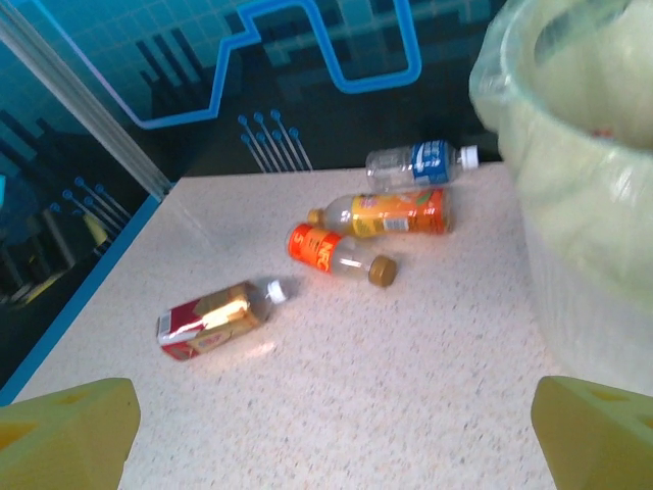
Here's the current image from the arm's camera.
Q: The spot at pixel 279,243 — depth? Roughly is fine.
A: Approx. 66 cm
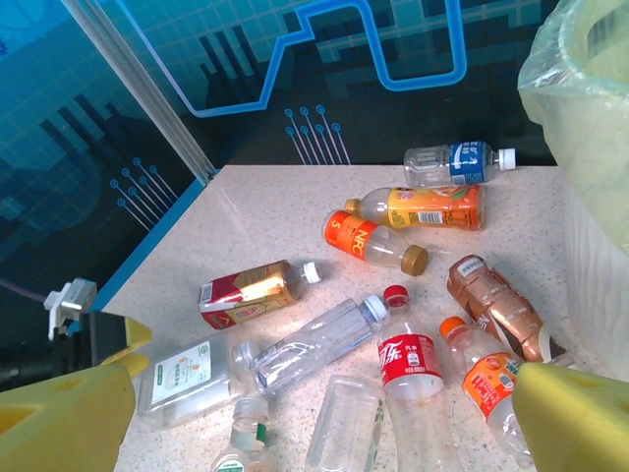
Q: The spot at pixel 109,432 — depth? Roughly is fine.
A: Approx. 8 cm
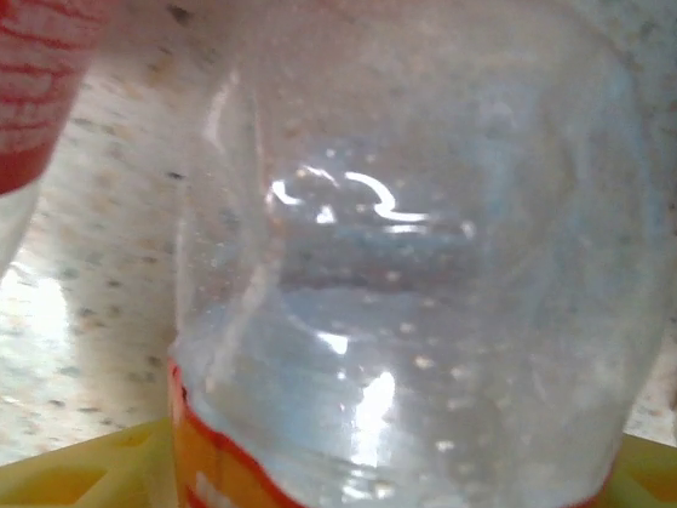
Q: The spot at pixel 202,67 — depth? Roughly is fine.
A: Approx. 7 cm
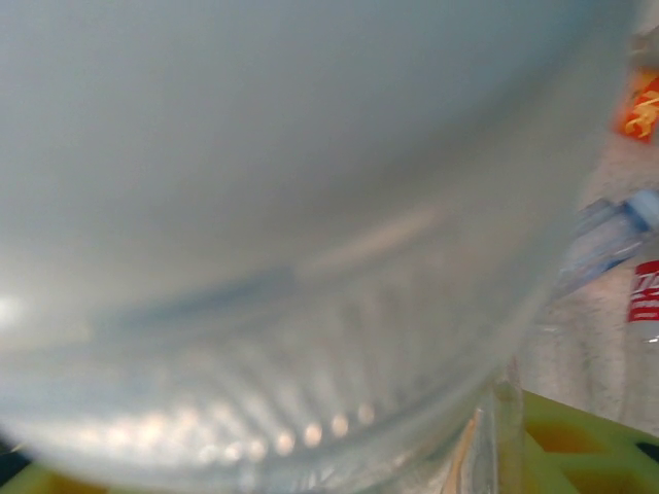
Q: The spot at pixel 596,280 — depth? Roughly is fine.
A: Approx. 36 cm
